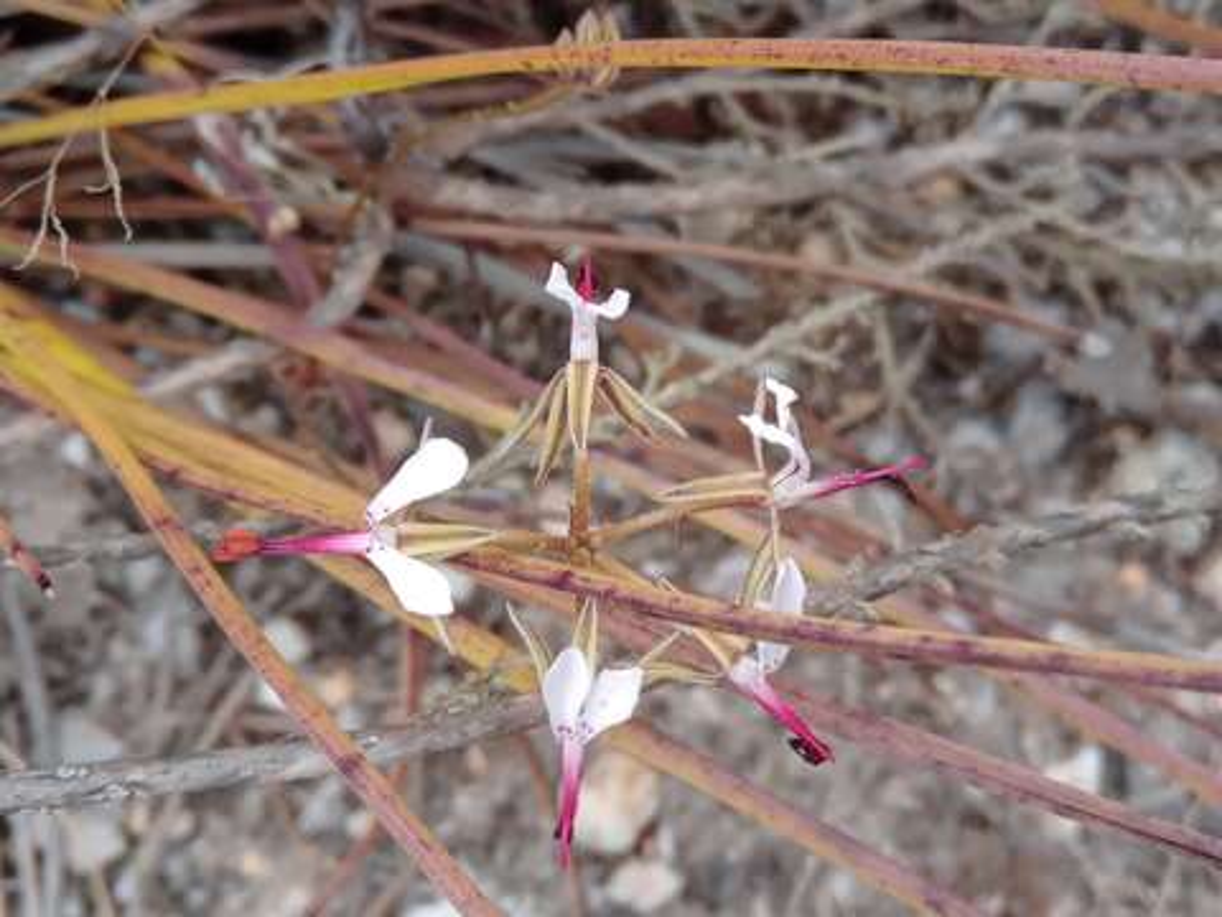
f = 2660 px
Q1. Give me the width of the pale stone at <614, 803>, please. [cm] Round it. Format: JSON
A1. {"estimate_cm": 1}

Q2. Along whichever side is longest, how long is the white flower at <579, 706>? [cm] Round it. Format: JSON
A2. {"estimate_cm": 2}

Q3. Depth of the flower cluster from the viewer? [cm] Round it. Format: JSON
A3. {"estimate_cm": 20}

